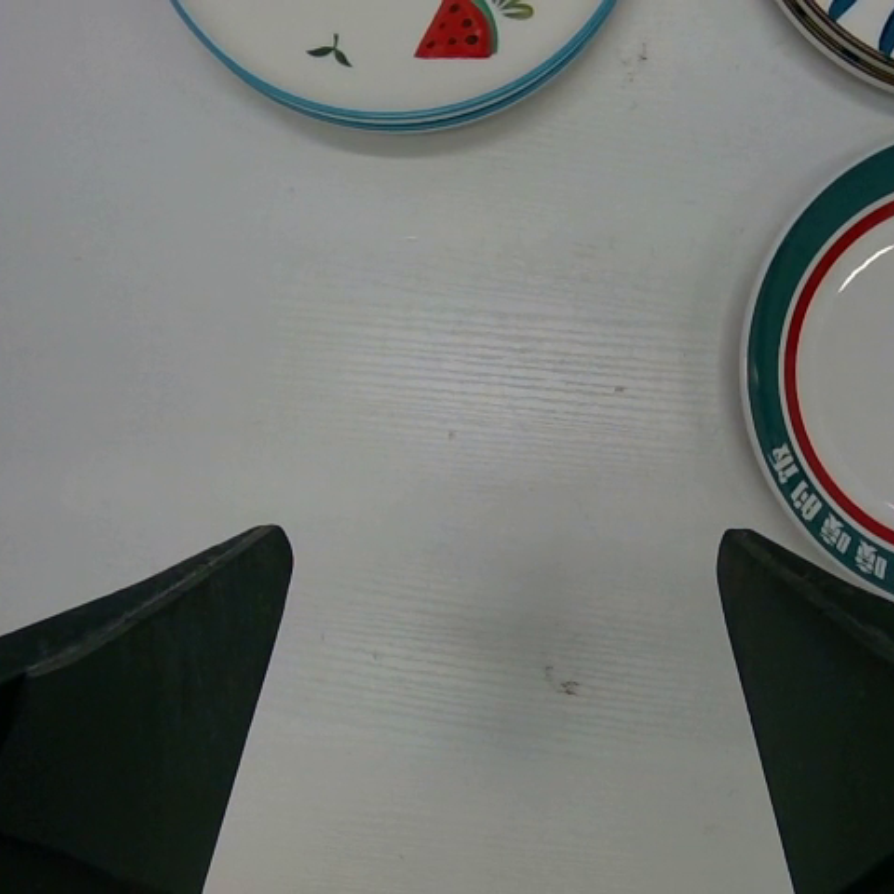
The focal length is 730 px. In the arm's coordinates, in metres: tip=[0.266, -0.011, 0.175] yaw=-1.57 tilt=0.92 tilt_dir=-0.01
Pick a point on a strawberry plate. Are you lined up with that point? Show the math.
Strawberry plate: at (429, 47)
Going straight down, the gripper lands at: (516, 513)
Error right in the image ≈ -0.037 m
Error up in the image ≈ 0.191 m
Image right, in the arm's axes = (cos(yaw), sin(yaw)) = (cos(-1.57), sin(-1.57)) = (0.001, -1.000)
Image up, in the arm's axes = (-sin(yaw), cos(yaw)) = (1.000, 0.001)
Move = error right × image right + error up × image up = -0.037 × (0.001, -1.000) + 0.191 × (1.000, 0.001) = (0.191, 0.037) m
Goal = tip + move = (0.266, -0.011) + (0.191, 0.037) = (0.457, 0.026) m
Distance to move = √(0.191² + 0.037²) = 0.195 m
Lined up (within 0.02 m)? 0.195 ≥ 0.02, so no
